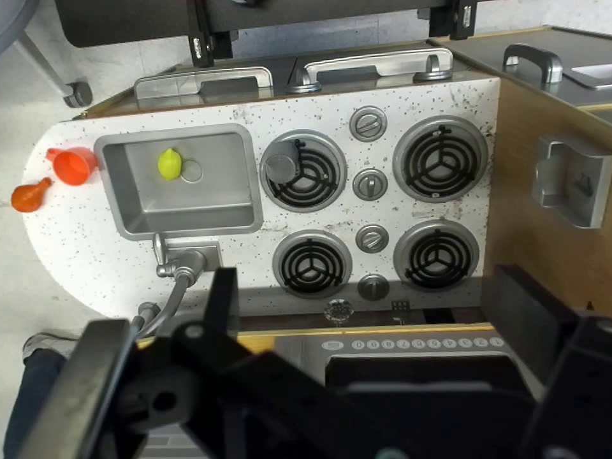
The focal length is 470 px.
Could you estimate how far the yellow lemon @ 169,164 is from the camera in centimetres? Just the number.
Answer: 76
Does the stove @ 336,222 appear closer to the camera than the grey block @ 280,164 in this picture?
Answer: nope
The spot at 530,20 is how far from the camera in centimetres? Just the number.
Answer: 104
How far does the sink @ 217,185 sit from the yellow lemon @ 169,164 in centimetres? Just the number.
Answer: 9
